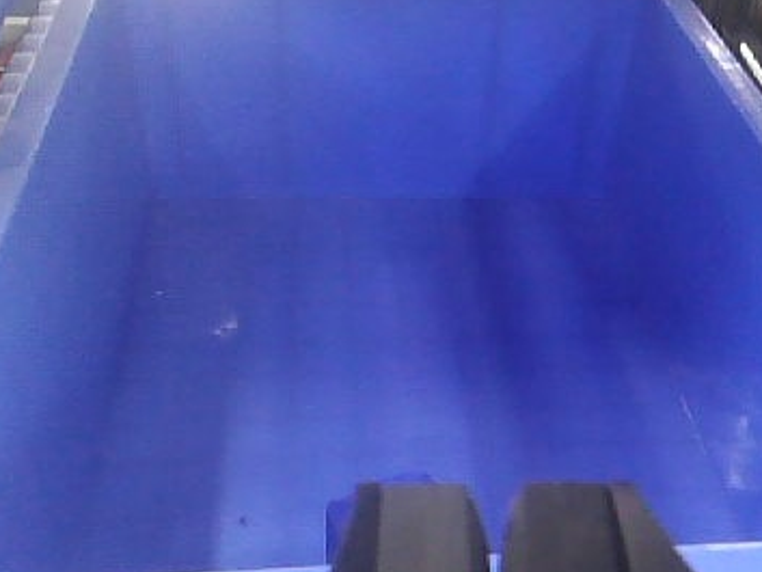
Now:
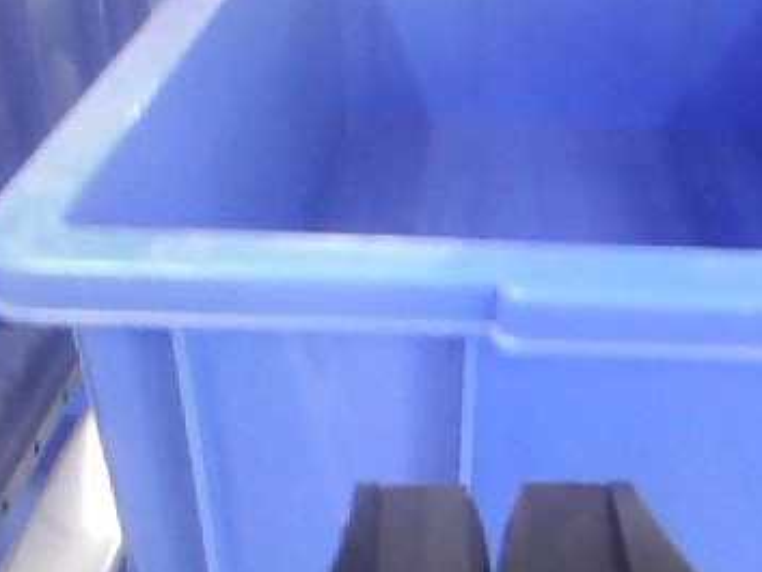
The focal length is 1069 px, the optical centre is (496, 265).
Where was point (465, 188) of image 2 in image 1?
[276, 281]
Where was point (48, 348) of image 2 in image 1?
out of view
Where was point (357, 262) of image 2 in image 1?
out of view
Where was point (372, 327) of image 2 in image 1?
out of view
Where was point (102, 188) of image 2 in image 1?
out of view
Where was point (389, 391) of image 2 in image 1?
out of view
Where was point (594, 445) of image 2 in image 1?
out of view
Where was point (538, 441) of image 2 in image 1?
out of view
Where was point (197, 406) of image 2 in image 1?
out of view
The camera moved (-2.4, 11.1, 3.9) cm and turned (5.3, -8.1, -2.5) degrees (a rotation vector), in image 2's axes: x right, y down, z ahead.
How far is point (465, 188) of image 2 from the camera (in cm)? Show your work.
Match in image 1: (276, 281)
Lens distortion: small
Without the rotation = (276, 281) rotated by (-5.3, 8.1, 2.5) degrees = (427, 373)
Parallax in y = 373 - 188 = 185 px
Pixels from centre = 373 - 265 = 108 px
Depth = (focal length * move down - pixels from centre * move ahead) / parallax = (1069 * 11.1 - 108 * 3.9) / 185 = (11865.9 - 421.2) / 185 = 11444.7 / 185 = 61.9 cm
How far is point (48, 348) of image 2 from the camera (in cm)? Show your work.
Match in image 1: out of view, so can't triangulate
Depth by eye ≈ 50.2 cm
